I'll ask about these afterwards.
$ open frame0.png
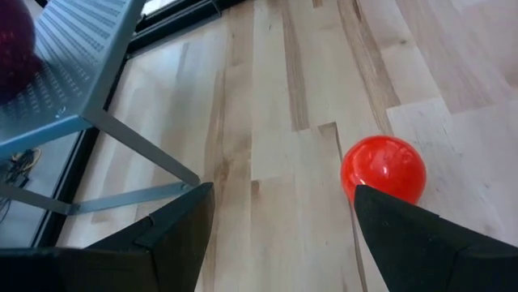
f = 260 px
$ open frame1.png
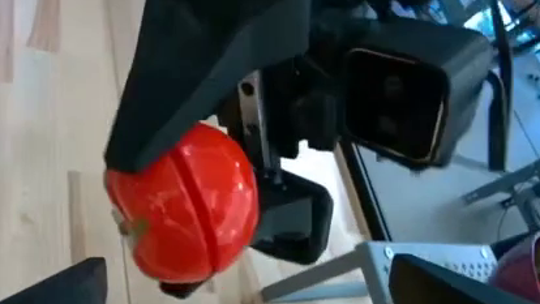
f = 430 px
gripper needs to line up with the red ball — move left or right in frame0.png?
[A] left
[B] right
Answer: B
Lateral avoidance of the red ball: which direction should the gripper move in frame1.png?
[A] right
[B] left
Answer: A
